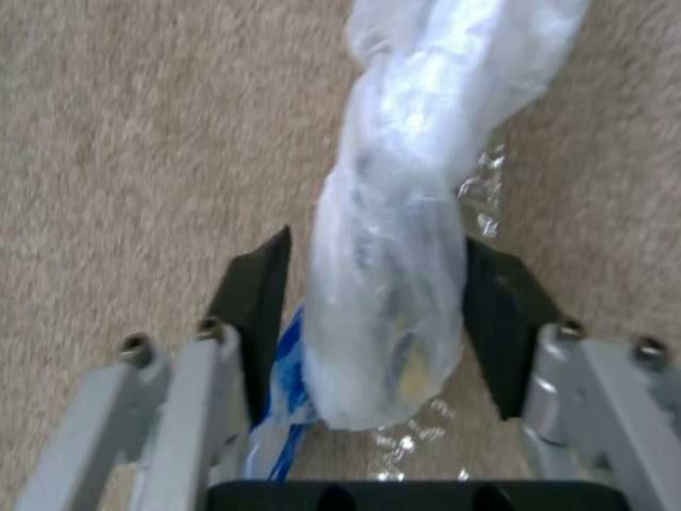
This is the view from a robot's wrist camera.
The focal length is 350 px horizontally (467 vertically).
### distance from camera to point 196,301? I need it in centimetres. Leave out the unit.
17.1

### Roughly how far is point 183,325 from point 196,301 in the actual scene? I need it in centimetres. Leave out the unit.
1.2

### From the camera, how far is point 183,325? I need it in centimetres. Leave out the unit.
17.2

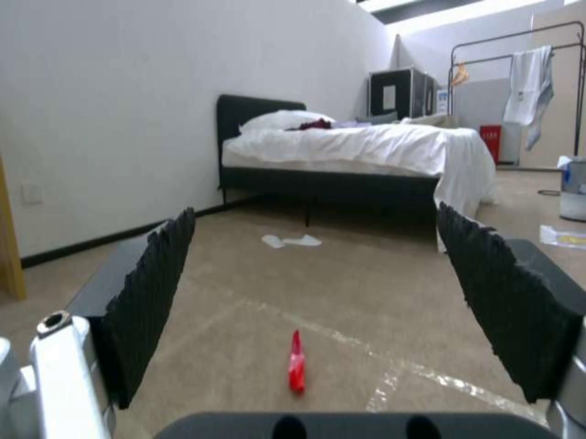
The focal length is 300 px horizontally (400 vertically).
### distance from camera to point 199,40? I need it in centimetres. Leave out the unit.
255.6

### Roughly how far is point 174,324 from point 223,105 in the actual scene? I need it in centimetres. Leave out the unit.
196.2

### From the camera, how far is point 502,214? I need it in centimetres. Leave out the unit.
233.9

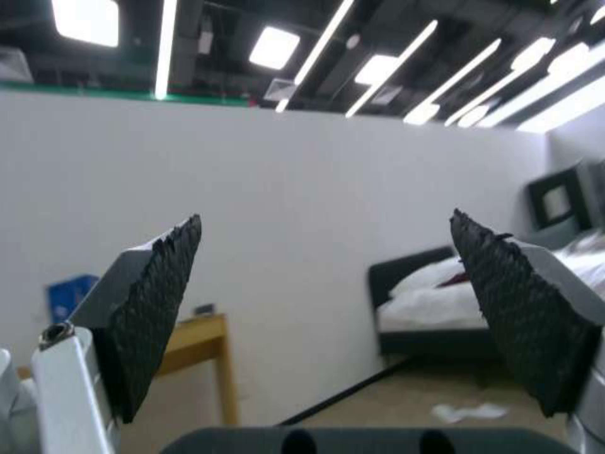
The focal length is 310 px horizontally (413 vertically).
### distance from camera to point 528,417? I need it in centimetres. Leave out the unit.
167.6

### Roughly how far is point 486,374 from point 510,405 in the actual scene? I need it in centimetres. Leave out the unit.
51.0

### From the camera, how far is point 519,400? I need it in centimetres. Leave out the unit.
187.8

